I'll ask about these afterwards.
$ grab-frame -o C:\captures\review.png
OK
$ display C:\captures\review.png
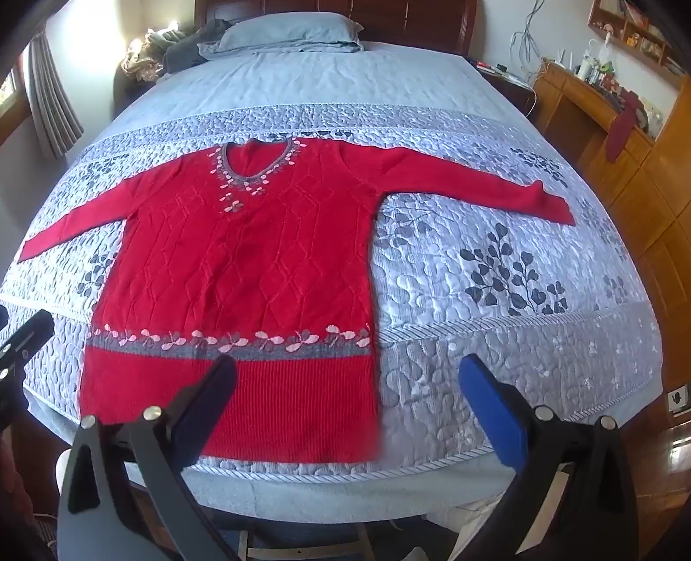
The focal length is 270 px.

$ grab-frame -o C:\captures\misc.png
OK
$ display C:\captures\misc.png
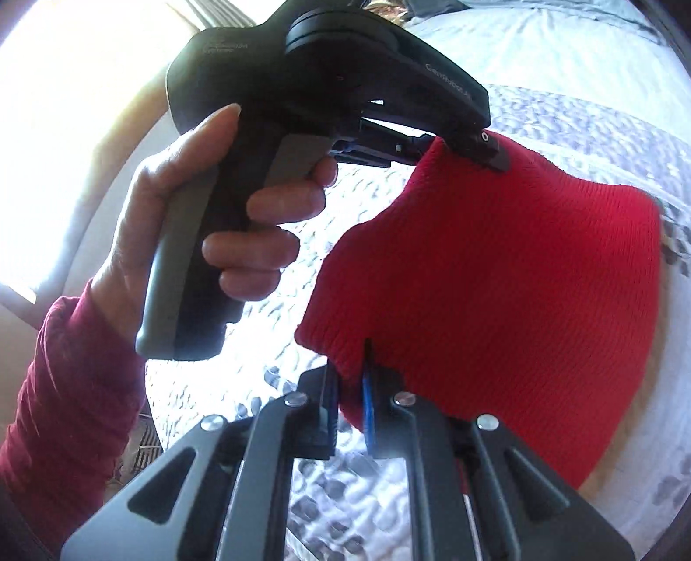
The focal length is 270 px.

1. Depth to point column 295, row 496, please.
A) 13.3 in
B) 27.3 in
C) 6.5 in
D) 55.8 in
C
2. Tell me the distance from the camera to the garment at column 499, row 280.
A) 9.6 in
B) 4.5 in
B
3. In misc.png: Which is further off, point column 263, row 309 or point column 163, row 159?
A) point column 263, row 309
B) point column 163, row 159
A
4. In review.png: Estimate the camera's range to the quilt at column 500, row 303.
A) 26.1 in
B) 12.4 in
B
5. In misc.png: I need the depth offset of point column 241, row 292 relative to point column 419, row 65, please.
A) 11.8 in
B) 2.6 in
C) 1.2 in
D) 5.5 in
C
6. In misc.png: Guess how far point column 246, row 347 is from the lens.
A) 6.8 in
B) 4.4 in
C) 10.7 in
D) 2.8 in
C
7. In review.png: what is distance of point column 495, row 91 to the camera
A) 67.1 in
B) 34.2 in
B
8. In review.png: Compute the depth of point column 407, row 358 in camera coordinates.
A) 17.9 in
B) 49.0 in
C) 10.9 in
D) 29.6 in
C
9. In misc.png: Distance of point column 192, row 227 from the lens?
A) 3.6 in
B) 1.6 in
A
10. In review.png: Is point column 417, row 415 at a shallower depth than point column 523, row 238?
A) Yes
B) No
A
